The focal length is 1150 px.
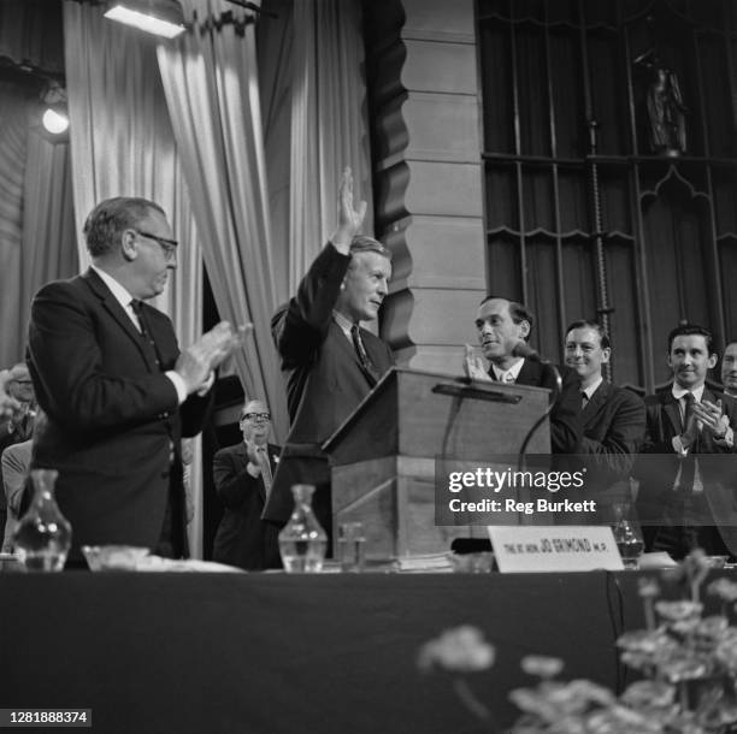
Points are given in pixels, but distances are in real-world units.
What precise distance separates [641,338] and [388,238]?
155cm

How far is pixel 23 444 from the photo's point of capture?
4848 mm

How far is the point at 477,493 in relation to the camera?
8.52 feet

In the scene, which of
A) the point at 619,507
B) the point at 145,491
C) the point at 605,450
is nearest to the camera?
the point at 145,491

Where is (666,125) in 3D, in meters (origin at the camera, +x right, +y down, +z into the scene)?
(1.71, -1.38, 6.59)

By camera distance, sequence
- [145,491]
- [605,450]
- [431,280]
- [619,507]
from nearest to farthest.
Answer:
1. [145,491]
2. [619,507]
3. [605,450]
4. [431,280]

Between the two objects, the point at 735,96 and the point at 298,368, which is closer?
the point at 298,368

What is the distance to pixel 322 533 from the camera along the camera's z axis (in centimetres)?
220

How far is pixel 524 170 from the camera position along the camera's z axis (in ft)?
21.5

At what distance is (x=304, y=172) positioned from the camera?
6164 mm

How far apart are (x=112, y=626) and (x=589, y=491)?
2050 mm

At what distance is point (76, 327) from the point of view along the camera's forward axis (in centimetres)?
247

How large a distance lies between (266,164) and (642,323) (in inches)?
91.2

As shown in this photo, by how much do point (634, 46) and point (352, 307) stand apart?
13.9 feet

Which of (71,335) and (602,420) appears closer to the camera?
(71,335)

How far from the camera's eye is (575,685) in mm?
953

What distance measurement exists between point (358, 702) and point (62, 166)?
4830 mm

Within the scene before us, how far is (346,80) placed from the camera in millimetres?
6297

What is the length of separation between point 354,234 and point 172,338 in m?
0.57

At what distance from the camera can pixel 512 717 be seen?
2107 mm

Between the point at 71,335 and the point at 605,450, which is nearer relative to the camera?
the point at 71,335

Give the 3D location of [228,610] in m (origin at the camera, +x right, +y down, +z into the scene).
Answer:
(-0.24, 0.41, 1.95)

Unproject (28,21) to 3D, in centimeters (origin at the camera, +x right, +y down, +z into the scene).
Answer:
(-183, -186, 619)
